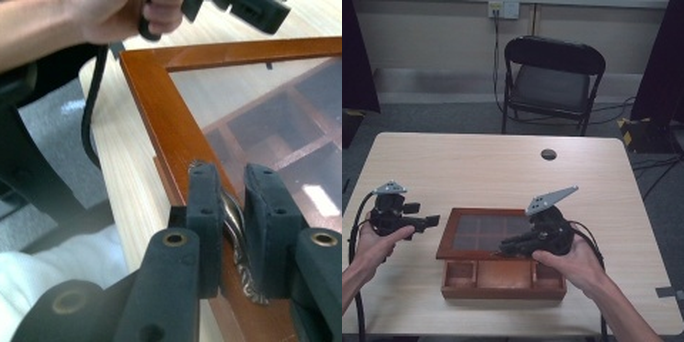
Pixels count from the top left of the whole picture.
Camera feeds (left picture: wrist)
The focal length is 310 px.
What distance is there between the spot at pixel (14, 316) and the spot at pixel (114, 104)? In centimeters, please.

Around 26.4 centimeters.

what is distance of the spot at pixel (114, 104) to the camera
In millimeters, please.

418 millimeters, roughly.

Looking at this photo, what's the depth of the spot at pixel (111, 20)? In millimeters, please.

That's 299 millimeters.

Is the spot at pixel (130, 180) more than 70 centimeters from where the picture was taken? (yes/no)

no

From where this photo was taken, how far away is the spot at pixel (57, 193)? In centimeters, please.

Its depth is about 53.6 centimeters.

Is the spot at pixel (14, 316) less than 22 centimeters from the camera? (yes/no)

no

